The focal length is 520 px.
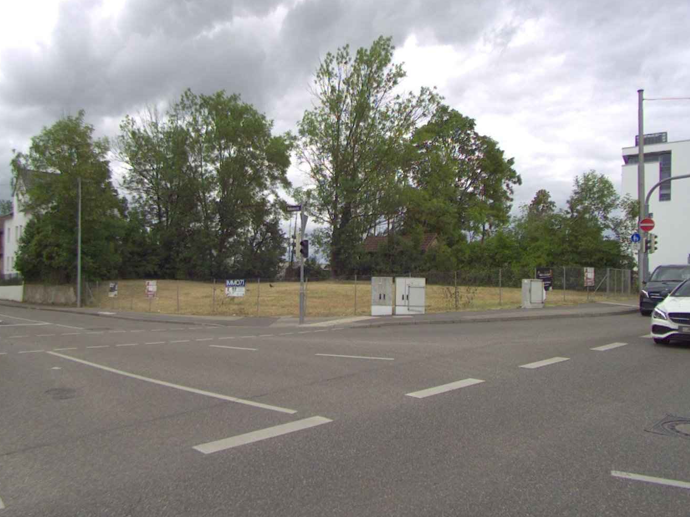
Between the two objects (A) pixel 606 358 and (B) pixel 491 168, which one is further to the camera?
(B) pixel 491 168

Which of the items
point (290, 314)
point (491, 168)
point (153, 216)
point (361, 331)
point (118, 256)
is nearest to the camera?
point (361, 331)

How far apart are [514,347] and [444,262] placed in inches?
1140

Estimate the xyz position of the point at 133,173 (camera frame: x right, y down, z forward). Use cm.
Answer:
(-1918, -746, 4546)

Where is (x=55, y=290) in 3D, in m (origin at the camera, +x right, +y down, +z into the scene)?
(-21.08, 2.26, 35.79)

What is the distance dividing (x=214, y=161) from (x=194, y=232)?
21.1ft

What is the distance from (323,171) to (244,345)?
93.5 ft

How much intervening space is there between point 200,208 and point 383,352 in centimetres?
3931

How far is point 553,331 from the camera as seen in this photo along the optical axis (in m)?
13.6

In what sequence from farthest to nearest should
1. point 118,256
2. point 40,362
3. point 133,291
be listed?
1. point 118,256
2. point 133,291
3. point 40,362

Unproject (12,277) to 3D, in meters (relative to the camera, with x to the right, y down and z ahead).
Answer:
(-30.57, 1.64, 44.76)

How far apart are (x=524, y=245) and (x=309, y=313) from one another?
2096 centimetres

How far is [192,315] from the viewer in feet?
69.5

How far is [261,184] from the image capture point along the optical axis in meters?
48.0

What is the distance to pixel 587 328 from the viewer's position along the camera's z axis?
1414 centimetres

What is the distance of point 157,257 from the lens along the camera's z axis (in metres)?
43.3

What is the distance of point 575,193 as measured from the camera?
34408 mm

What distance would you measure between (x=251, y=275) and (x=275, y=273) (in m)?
2.95

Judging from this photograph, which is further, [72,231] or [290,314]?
[72,231]

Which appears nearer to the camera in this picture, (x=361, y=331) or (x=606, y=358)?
(x=606, y=358)

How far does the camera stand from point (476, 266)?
3749 cm

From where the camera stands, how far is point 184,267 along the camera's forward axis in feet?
138

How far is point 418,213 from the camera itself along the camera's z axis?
4065 cm
